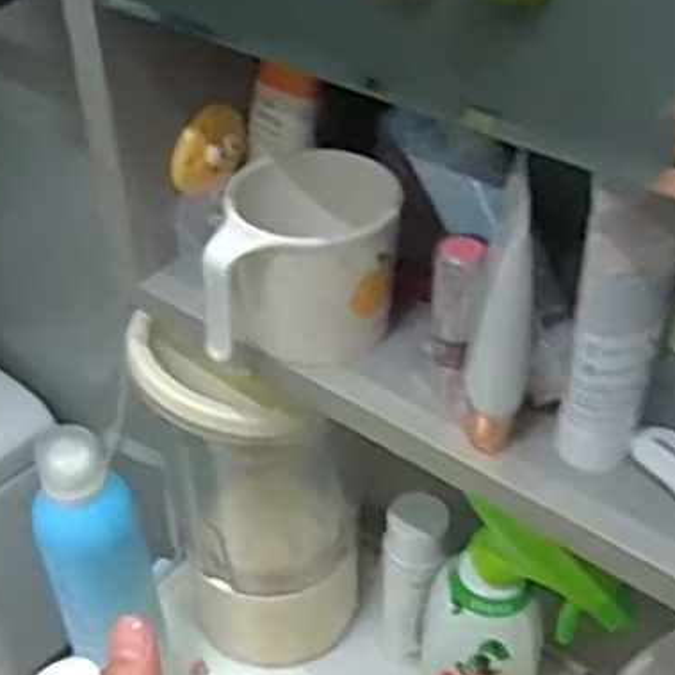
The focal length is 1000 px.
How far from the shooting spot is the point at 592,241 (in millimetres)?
347

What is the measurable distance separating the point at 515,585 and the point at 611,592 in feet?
0.209

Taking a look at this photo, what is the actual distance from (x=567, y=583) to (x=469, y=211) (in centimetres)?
19.4

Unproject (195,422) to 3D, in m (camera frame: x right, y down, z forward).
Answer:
(-0.076, 0.045, 0.527)

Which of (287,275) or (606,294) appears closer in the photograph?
(606,294)

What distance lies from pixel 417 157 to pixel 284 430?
174 millimetres

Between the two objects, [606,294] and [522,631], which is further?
[522,631]

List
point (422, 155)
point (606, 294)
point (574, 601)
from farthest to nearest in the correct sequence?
point (574, 601), point (422, 155), point (606, 294)

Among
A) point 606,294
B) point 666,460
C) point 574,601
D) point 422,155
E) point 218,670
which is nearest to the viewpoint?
point 606,294

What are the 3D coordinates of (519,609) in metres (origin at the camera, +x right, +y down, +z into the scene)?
(0.096, 0.145, 0.534)

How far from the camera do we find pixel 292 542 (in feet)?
2.169

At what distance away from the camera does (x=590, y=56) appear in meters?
1.878

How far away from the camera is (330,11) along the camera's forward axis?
2.279 m

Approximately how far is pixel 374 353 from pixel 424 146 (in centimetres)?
9.7

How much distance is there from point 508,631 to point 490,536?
58 millimetres

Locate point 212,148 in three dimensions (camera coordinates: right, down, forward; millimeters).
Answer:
(-63, -94, 505)

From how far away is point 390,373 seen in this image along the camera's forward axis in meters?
0.467

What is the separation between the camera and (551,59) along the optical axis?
192.0cm

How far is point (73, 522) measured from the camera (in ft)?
1.724

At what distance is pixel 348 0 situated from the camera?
7.461 ft

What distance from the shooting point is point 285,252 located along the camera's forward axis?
42.0cm

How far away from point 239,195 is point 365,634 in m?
0.379

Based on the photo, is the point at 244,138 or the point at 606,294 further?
the point at 244,138
